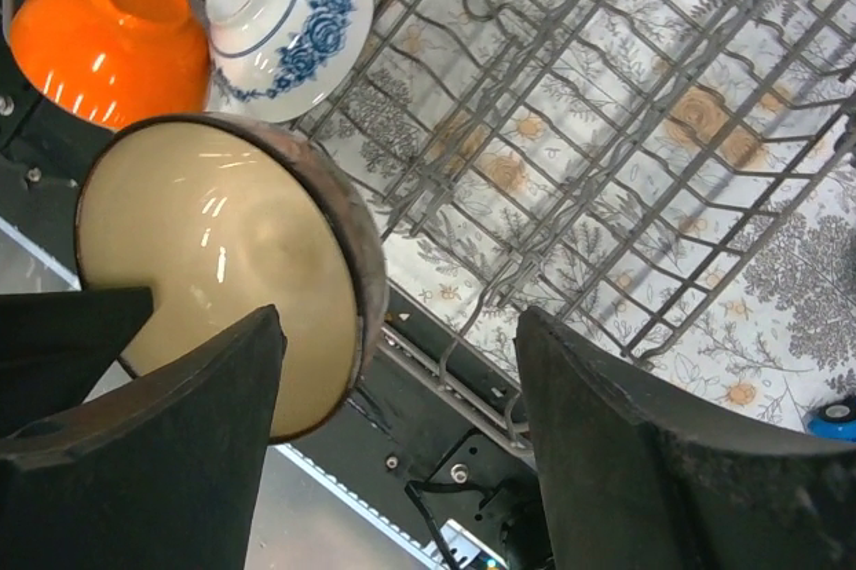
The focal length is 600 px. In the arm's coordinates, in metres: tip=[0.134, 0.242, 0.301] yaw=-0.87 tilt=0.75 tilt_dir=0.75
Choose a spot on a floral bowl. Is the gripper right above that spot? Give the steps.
Floral bowl: at (291, 2)
Spot straight below the gripper: (422, 222)
Offset right in the picture ~ -0.071 m
Offset up in the picture ~ 0.132 m
Picture right, in the arm's axes = (cos(yaw), sin(yaw)) = (cos(-0.87), sin(-0.87)) = (0.645, -0.764)
Picture up, in the arm's axes = (-sin(yaw), cos(yaw)) = (0.764, 0.645)
Move = offset right * picture right + offset up * picture up = -0.071 * (0.645, -0.764) + 0.132 * (0.764, 0.645) = (0.055, 0.139) m
Target = tip + move = (0.134, 0.242) + (0.055, 0.139) = (0.189, 0.381) m
Distance to move = sqrt(0.055**2 + 0.139**2) = 0.149 m
Lined up (within 0.02 m)? 0.149 >= 0.02, so no
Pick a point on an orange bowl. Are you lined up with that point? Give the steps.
Orange bowl: at (109, 40)
Spot straight below the gripper: (422, 222)
Offset right in the picture ~ -0.170 m
Offset up in the picture ~ 0.111 m
Picture right, in the arm's axes = (cos(yaw), sin(yaw)) = (cos(-0.87), sin(-0.87)) = (0.645, -0.764)
Picture up, in the arm's axes = (-sin(yaw), cos(yaw)) = (0.764, 0.645)
Move = offset right * picture right + offset up * picture up = -0.170 * (0.645, -0.764) + 0.111 * (0.764, 0.645) = (-0.025, 0.201) m
Target = tip + move = (0.134, 0.242) + (-0.025, 0.201) = (0.109, 0.443) m
Distance to move = sqrt((-0.025)**2 + 0.201**2) = 0.203 m
Lined up (within 0.02 m)? 0.203 >= 0.02, so no
